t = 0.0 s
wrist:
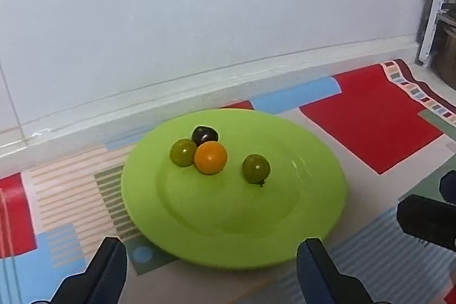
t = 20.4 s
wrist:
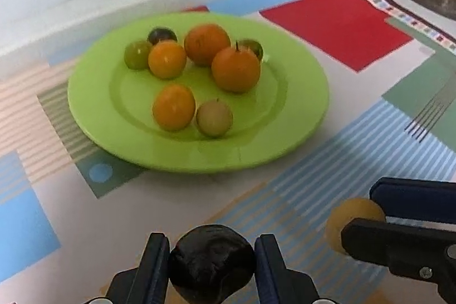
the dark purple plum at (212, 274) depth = 10.7 centimetres
